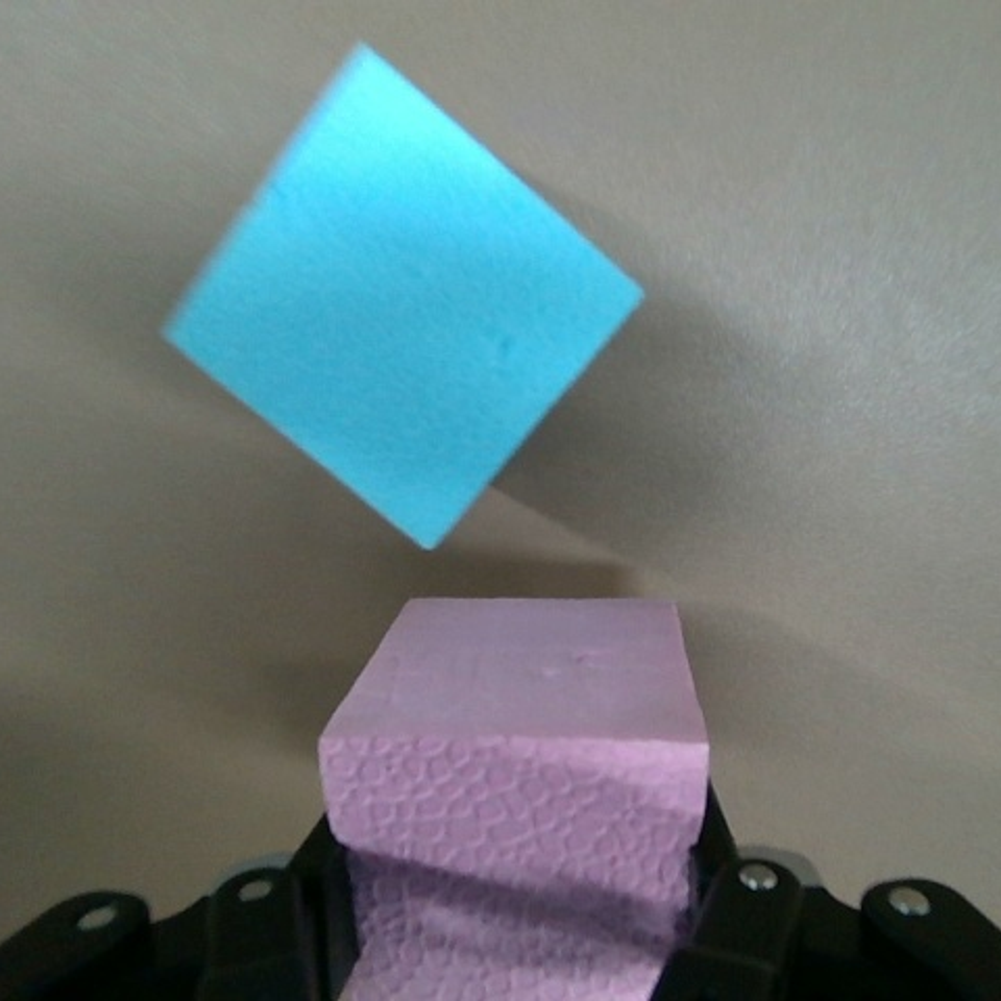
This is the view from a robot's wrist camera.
I'm about to grab the blue block located at <395, 303>. How wide is it in centimeters? Roughly is fine. Just the number.
6

